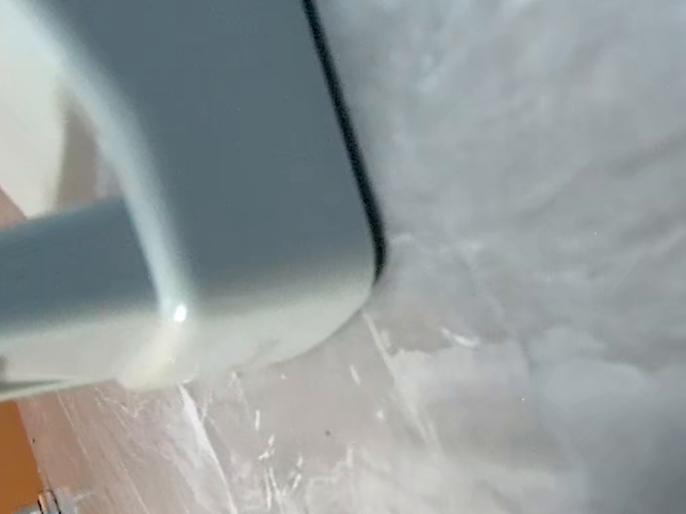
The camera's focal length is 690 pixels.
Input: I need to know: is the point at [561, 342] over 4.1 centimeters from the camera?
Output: yep
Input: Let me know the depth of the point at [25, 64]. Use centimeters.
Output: approximately 8.2 centimeters
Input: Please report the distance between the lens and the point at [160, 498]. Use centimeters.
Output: approximately 24.8 centimeters
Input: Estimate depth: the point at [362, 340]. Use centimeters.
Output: approximately 9.5 centimeters
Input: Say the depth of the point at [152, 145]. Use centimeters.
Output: approximately 7.6 centimeters
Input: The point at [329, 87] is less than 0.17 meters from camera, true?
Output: yep
